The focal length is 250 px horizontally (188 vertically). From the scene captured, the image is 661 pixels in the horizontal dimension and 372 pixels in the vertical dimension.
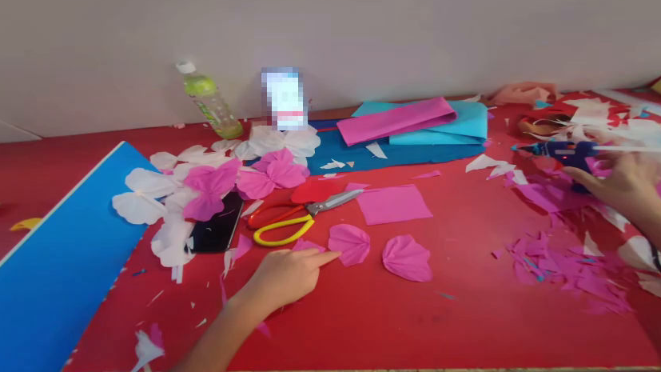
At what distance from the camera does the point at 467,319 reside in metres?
0.299

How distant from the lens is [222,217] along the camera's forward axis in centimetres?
44.6

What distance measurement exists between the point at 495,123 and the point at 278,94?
0.485 m

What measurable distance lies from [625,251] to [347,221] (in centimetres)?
38.2

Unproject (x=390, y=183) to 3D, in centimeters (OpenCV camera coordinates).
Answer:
(11.0, -0.6, 45.8)

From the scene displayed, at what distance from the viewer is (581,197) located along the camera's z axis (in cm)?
40.2

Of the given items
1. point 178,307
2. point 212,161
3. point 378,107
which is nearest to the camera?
point 178,307

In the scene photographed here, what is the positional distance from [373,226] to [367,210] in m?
0.040

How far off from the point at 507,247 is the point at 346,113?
46.6cm

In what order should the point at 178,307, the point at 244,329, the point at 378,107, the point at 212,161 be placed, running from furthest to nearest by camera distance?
the point at 378,107 > the point at 212,161 > the point at 178,307 > the point at 244,329

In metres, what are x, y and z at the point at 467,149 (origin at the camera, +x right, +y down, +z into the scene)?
(0.276, -0.098, 0.501)

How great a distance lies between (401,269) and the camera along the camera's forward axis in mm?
346

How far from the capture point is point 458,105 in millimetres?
537

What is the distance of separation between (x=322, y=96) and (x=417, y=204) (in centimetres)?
40.5

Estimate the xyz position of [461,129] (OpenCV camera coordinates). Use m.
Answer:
(0.273, -0.155, 0.515)

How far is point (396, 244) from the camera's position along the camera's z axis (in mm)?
370

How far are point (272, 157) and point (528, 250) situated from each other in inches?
18.68

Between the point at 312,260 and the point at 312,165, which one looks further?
the point at 312,165

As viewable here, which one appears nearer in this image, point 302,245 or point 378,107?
point 302,245

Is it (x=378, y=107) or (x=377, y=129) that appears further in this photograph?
(x=378, y=107)

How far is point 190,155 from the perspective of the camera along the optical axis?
0.572 meters

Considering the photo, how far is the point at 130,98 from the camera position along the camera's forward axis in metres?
0.623

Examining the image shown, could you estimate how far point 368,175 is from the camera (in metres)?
0.479
